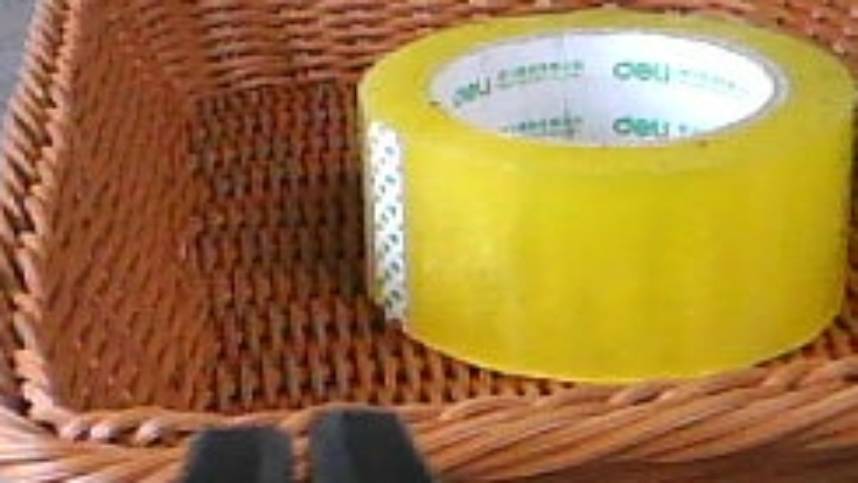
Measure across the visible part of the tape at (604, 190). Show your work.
Physical size ≈ 10.1 cm
Edge pixels: (369, 196), (845, 196)
Apparent size = 845 - 369 = 476 px
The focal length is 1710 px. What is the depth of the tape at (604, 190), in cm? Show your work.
Distance from the camera = focal length · physical size / apparent size = 1710 · 10.1 / 476 = 36.3 cm
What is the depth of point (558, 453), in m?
0.237
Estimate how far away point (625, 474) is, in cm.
24.2
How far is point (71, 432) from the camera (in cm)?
24.2
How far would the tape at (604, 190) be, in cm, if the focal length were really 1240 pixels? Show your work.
Distance from the camera = focal length · physical size / apparent size = 1240 · 10.1 / 476 = 26.3 cm
